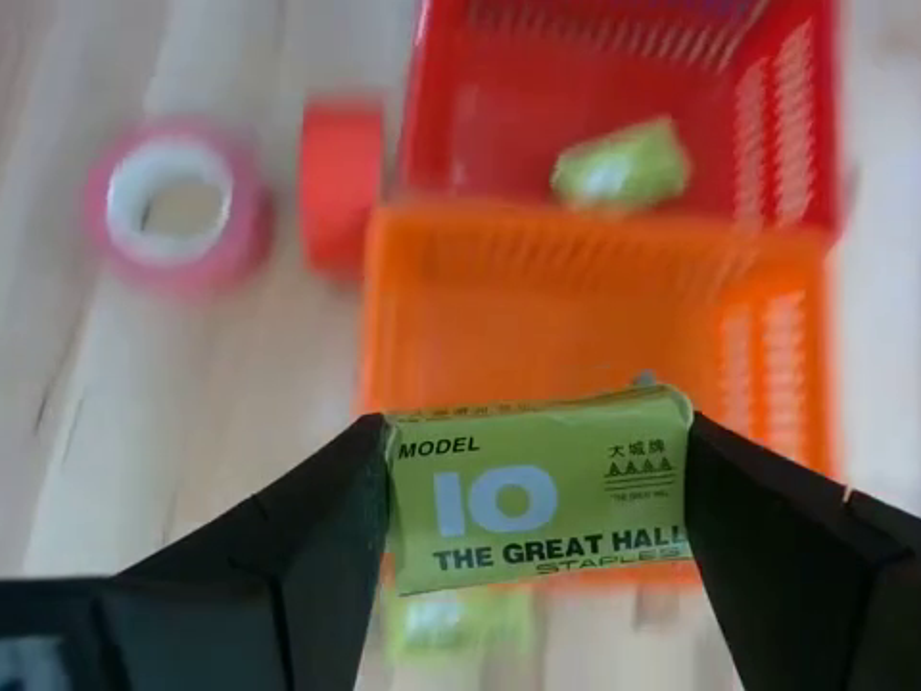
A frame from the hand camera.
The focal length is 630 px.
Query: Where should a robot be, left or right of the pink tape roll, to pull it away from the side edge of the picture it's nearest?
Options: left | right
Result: right
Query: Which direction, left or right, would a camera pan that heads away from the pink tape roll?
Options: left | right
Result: right
